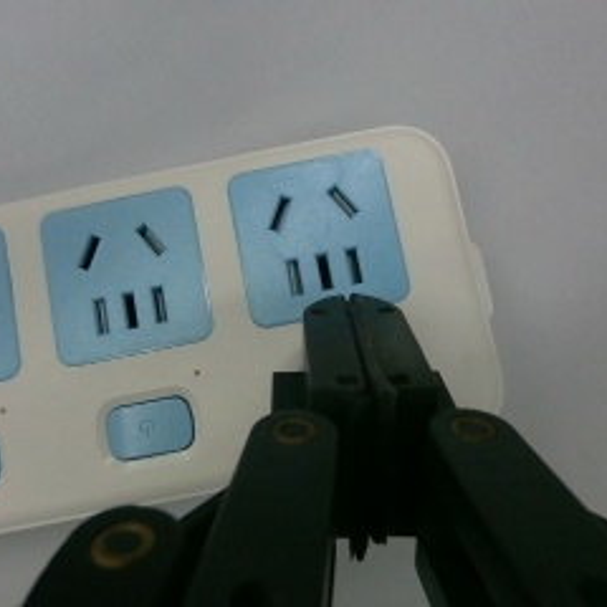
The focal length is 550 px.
If this photo were rotated 180 degrees, would the white power strip end up to the right or left of the end socket?
[a] right
[b] left
Answer:
a
In the image, which direction should the white power strip be nudged to increase its distance from the end socket, right or left?
[a] left
[b] right
Answer:
a
In standard image coordinates, where y grows downward, which of the white power strip or the end socket has the smaller y value?
[a] the end socket
[b] the white power strip
Answer:
a
